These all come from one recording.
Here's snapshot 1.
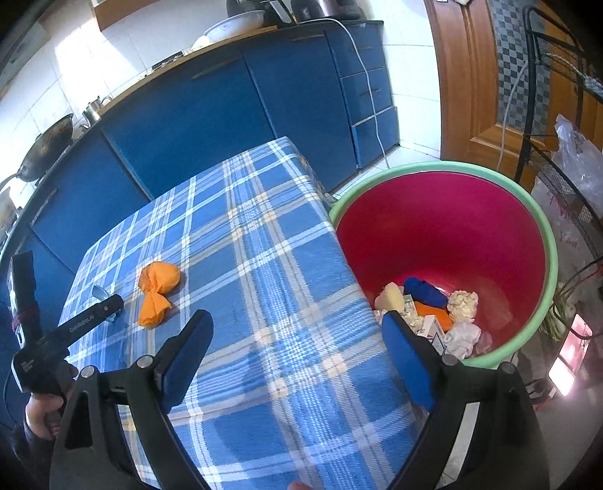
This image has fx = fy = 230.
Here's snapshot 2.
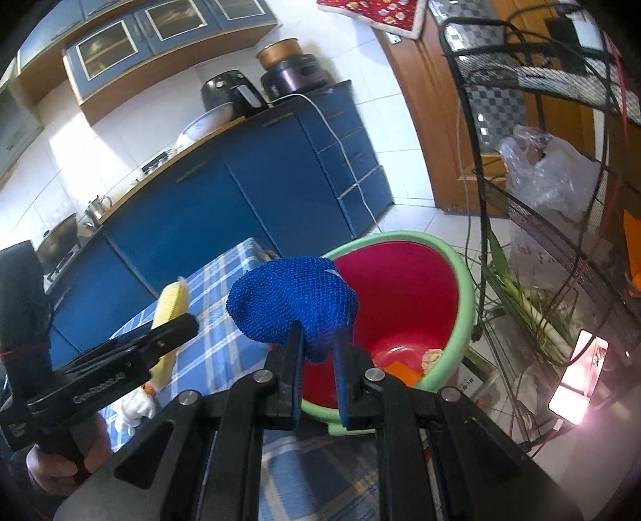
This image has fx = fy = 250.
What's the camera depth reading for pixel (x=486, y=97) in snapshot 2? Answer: 609mm
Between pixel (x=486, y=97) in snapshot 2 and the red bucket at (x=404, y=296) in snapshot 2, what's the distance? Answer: 897mm
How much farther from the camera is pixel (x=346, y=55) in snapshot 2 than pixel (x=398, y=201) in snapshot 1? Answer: 586mm
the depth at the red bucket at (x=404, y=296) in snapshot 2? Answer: 365mm
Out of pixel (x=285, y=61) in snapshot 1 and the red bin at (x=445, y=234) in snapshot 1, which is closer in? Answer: the red bin at (x=445, y=234) in snapshot 1
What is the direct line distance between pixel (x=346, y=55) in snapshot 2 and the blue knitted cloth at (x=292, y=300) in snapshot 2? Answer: 1289mm
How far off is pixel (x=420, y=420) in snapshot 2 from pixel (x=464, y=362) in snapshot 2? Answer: 403mm
